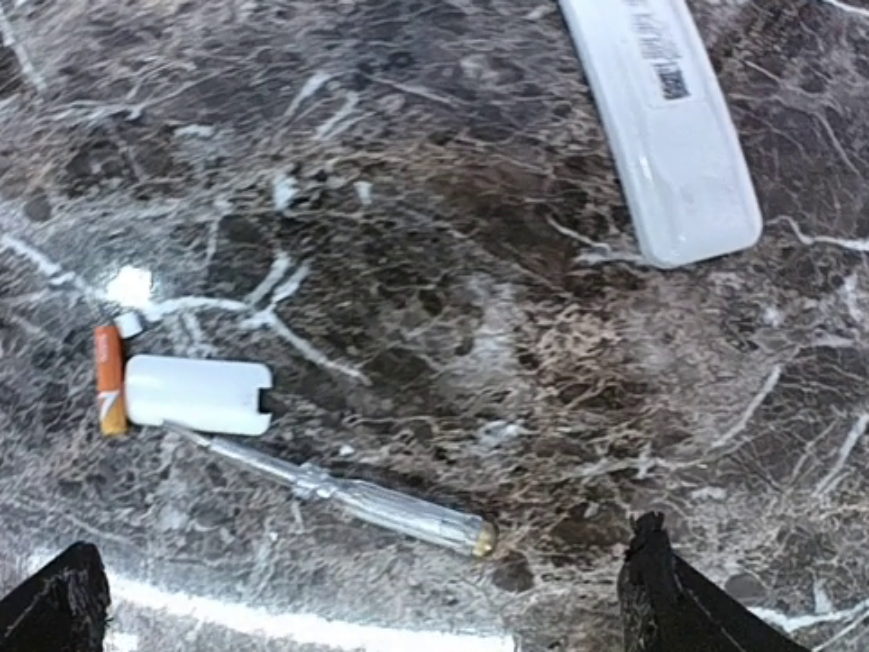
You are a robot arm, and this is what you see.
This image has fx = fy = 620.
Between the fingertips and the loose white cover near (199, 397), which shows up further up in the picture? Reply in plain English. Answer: In the picture, the loose white cover near (199, 397) appears further up.
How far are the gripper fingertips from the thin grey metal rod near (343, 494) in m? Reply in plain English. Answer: The separation between the fingertips and the thin grey metal rod near (343, 494) measures 0.128 m.
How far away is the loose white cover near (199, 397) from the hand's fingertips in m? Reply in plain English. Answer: The gap between the jaw tips and the loose white cover near (199, 397) is about 0.146 m.
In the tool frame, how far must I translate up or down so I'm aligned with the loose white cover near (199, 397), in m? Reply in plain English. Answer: The gripper's vertical error to the loose white cover near (199, 397), expressed in its own frame, is 0.054 m down.
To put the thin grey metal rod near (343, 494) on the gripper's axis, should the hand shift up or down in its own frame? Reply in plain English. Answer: For pointing at the thin grey metal rod near (343, 494), the required vertical shift in the gripper's frame is down.
